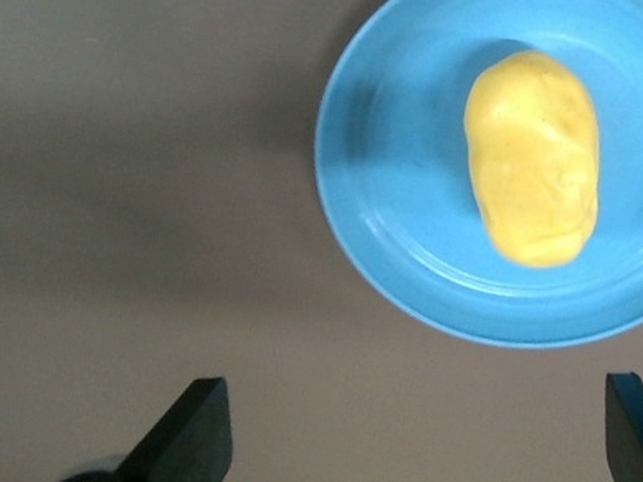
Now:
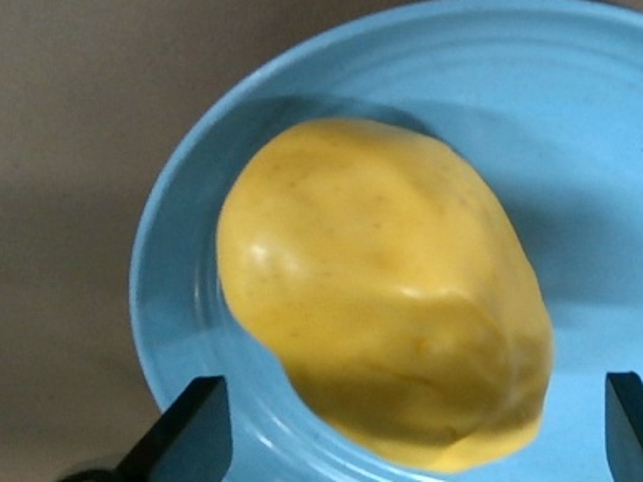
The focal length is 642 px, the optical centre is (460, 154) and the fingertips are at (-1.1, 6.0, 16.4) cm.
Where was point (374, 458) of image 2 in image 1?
[499, 258]
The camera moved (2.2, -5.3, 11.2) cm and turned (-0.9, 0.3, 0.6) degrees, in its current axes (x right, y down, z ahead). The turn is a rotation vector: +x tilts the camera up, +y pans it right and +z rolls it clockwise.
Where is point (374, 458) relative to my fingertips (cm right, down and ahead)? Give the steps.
In image 1: (499, 258)
Lens distortion: small
With the camera's turn undone = (499, 258) rotated by (0.9, -0.3, -0.6) degrees = (497, 247)
Parallax in y = 247 - 458 = -211 px
Pixels from centre = 247 - 154 = 93 px
Depth = (focal length * move down - pixels from centre * move ahead) / parallax = (642 * (-5.3) - 93 * 11.2) / (-211) = (-3402.6 - 1041.6) / (-211) = -4444.2 / (-211) = 21.1 cm
Right of the camera = (x - centre x) * depth / focal length = (374 - 460) * 21.1 / 642 = -2.8 cm
Down from the camera = (y - centre y) * depth / focal length = (458 - 154) * 21.1 / 642 = 10.0 cm
Offset = (right, down, depth) - fingertips = (-2.8, 10.0, 21.1) - (-1.1, 6.0, 16.4) = (-1.7, 4.0, 4.7) cm
Would closing now pinch that exact spot? no
